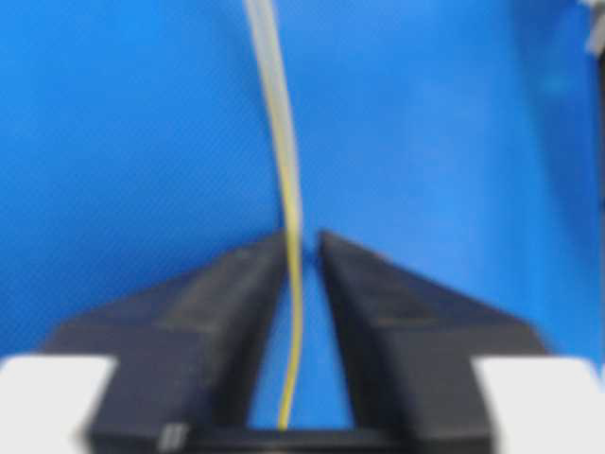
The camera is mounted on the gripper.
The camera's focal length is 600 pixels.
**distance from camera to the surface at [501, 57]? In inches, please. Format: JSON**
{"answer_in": 7.1}

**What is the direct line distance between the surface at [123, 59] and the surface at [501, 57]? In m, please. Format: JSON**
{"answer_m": 0.111}

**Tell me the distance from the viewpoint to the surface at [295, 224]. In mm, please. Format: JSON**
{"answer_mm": 156}

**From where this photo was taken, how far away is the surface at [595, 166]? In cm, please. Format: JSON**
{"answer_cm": 19.3}

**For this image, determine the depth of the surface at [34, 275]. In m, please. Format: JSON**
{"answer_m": 0.136}

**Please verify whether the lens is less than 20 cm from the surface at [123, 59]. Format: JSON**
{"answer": true}

